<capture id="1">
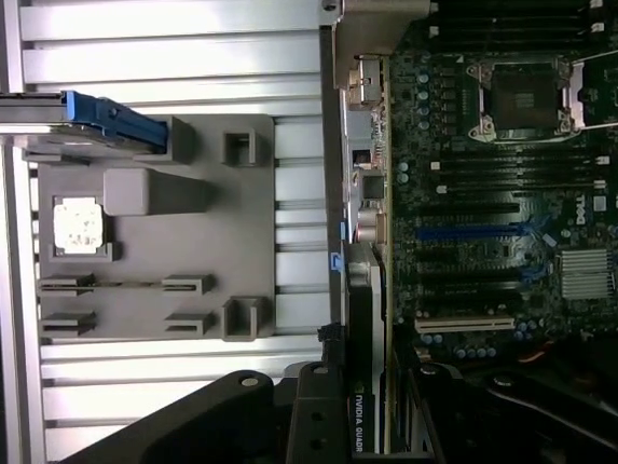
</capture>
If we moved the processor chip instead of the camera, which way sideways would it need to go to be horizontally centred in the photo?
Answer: right
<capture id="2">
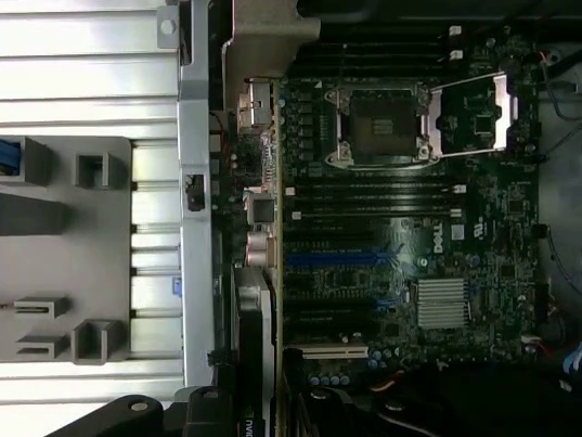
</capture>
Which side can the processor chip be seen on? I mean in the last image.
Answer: right
